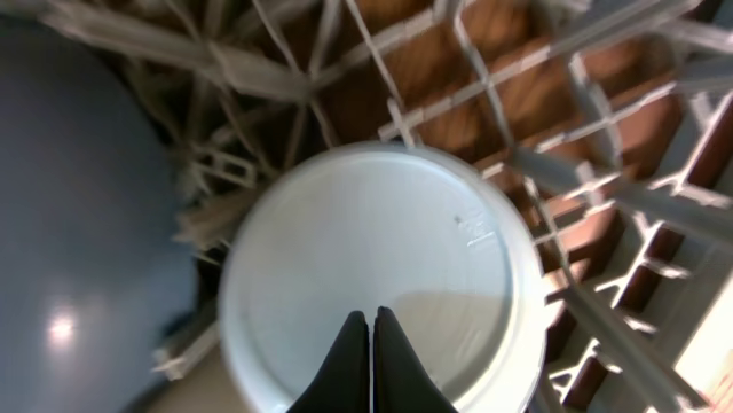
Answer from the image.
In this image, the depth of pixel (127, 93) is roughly 14.5cm.
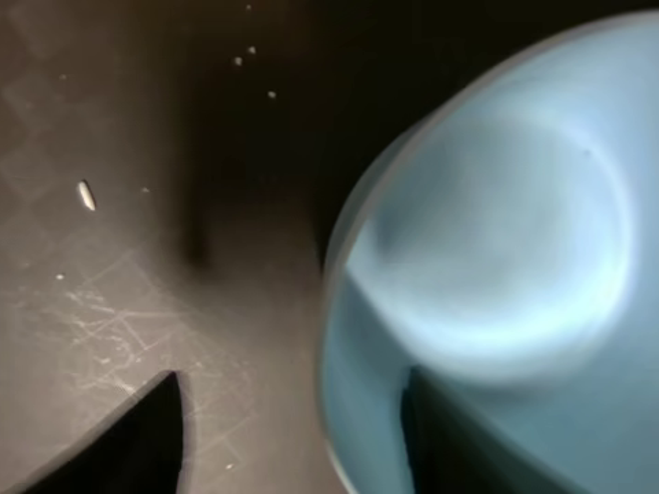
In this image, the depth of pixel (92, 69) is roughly 10.5cm.
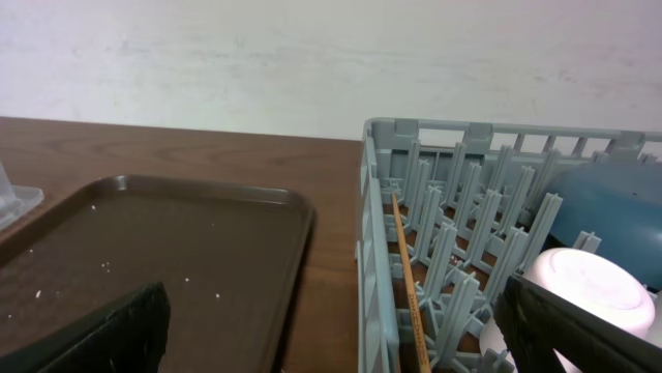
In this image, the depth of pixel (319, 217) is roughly 41.5cm.
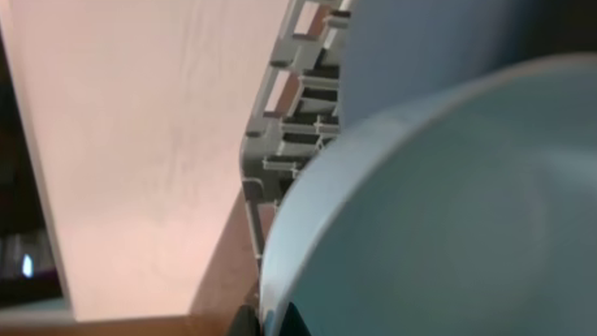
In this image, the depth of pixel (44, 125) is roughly 60.0cm.
